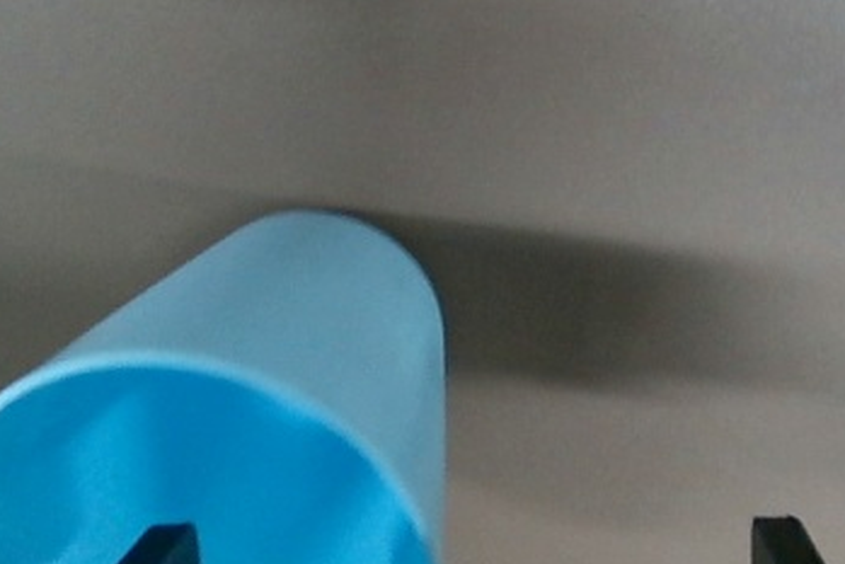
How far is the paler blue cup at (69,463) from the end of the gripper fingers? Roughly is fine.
3 in.
